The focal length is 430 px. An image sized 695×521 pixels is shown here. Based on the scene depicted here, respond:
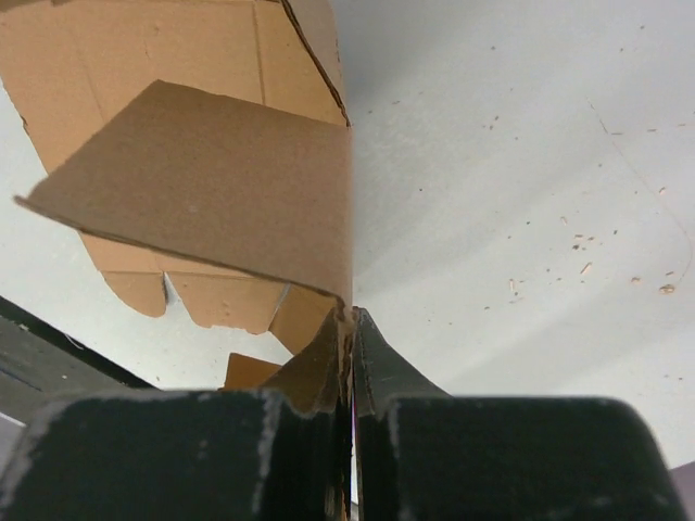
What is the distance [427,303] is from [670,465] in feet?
1.102

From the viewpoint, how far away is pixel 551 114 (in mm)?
246

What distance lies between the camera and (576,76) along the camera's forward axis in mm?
235

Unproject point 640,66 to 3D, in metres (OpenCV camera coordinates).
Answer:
(0.160, -0.109, 0.232)

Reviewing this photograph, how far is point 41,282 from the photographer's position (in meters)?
0.326

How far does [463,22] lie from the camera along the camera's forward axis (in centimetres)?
22.3

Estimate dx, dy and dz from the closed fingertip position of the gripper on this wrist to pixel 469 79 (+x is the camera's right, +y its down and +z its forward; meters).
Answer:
(0.068, -0.120, 0.088)

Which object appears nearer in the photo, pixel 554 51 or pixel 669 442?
pixel 554 51

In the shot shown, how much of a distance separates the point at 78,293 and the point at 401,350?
256mm

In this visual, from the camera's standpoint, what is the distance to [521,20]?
0.221m

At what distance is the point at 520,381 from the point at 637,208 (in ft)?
0.557

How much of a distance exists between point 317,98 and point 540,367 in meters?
0.286

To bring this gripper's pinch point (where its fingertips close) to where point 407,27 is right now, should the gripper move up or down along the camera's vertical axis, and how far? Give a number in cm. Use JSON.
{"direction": "up", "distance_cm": 14.2}

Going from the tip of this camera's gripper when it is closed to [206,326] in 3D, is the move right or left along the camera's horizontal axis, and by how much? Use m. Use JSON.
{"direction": "left", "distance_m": 0.112}

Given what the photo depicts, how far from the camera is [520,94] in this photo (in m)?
0.241

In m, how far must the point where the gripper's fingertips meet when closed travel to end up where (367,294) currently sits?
0.169

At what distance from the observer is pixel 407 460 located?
0.032m

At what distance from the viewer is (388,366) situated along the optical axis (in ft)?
0.295

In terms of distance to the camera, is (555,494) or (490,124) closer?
(555,494)

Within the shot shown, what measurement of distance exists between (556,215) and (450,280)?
0.083 meters

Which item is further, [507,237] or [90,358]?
[90,358]

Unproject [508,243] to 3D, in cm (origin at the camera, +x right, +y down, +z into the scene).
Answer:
(10.9, -1.5, 29.3)

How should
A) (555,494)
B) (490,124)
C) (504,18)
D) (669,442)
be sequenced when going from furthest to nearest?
(669,442)
(490,124)
(504,18)
(555,494)

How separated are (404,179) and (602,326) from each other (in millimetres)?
202

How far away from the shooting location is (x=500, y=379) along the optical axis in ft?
1.205

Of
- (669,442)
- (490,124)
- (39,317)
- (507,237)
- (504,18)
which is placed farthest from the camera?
(669,442)

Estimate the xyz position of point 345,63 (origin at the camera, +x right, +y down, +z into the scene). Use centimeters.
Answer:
(-0.2, -11.1, 23.5)
